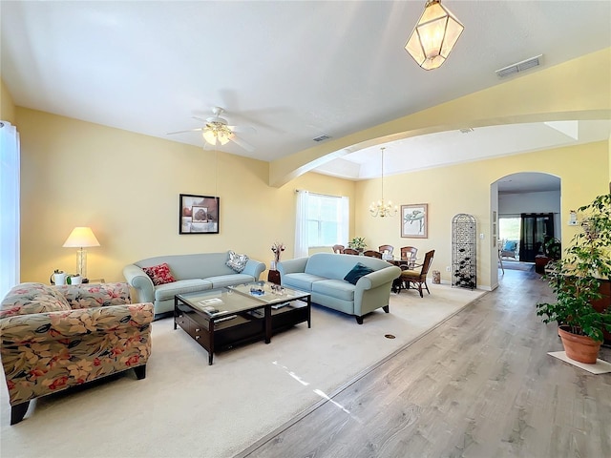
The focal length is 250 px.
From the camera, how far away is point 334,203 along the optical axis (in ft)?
26.7

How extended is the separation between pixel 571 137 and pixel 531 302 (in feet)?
10.4

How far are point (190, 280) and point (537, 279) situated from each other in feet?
30.4

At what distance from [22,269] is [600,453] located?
6219 mm

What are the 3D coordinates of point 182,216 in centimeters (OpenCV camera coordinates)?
(-242, -25, 495)

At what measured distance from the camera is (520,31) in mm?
2033

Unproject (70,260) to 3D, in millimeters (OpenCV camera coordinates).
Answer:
(-3611, 476, 3850)

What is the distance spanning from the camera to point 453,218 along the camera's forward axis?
249 inches

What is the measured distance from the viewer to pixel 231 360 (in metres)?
2.70

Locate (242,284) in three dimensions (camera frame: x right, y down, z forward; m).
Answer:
(-1.08, 0.95, 4.25)

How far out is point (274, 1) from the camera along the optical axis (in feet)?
5.87

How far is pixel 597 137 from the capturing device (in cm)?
446

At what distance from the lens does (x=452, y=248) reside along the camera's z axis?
635 cm

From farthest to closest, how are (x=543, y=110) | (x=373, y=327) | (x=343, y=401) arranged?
(x=373, y=327)
(x=543, y=110)
(x=343, y=401)

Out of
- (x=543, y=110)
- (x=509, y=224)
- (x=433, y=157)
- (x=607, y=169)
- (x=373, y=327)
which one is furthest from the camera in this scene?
(x=509, y=224)

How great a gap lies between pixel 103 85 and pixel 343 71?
2.75 m

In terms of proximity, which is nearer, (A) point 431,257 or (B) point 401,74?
(B) point 401,74

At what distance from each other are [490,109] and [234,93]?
298 centimetres

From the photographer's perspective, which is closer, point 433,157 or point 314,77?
point 314,77

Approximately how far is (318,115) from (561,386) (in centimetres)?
397

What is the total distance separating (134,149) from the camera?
440cm

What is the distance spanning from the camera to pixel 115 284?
3.03m

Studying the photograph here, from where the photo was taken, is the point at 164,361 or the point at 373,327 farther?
the point at 373,327
